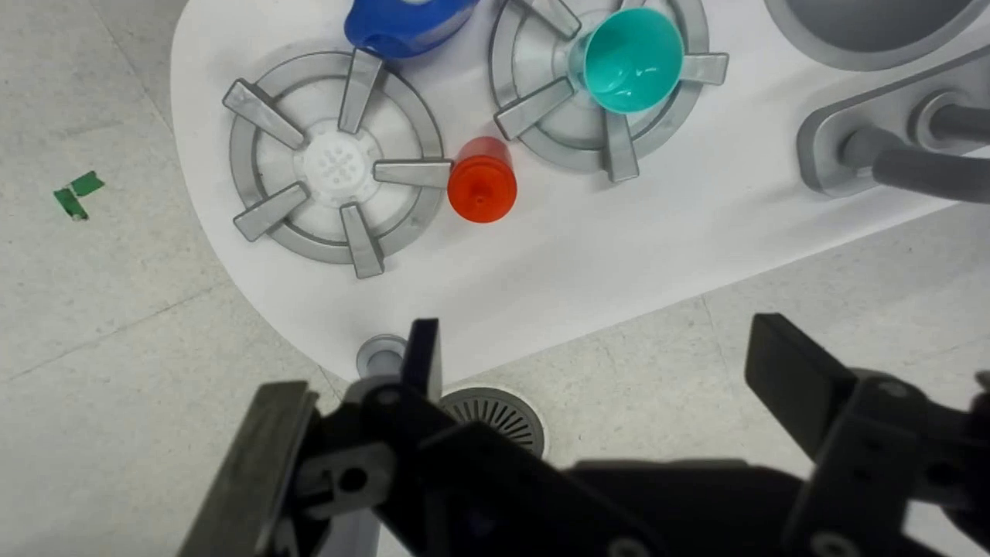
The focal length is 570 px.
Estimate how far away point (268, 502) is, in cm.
8.5
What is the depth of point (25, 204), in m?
0.806
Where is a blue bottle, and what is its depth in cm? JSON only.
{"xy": [397, 28], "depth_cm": 24.9}
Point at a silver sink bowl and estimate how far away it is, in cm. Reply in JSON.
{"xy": [864, 35], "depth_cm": 34.5}
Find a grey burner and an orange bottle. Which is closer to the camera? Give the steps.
Grey burner: at (342, 172), depth: about 35.0 cm
Orange bottle: at (483, 176), depth: about 27.4 cm
Compare the depths: 27.4 < 35.0
Closer to the camera: orange bottle
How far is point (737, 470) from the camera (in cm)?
9.5
